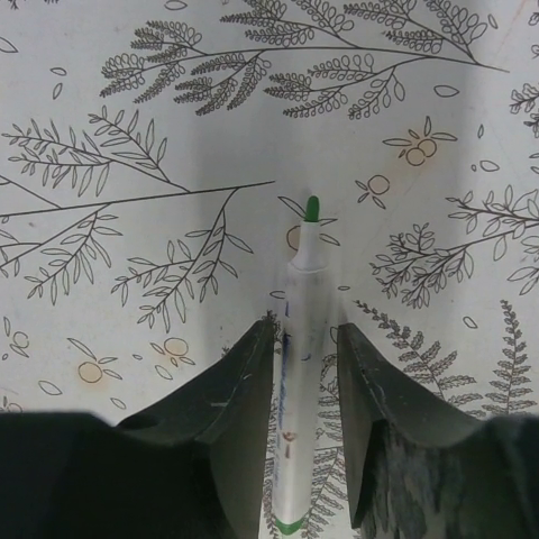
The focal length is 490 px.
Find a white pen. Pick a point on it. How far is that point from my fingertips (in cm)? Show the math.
Where the fingertips would meet: pixel (305, 335), depth ≈ 14.9 cm
White pen: pixel (308, 281), depth ≈ 14.6 cm
Forward = object depth − fingertip depth = 14.6 − 14.9 = -0.3 cm
Right of the fingertips ≈ 0.1 cm
Down from the fingertips ≈ -1.6 cm
Distance = √(forward² + right² + down²) = √((-0.3)² + 0.1² + (-1.6)²) = 1.6 cm
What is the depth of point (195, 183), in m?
0.15
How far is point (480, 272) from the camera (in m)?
0.14
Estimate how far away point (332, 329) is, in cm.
15.3
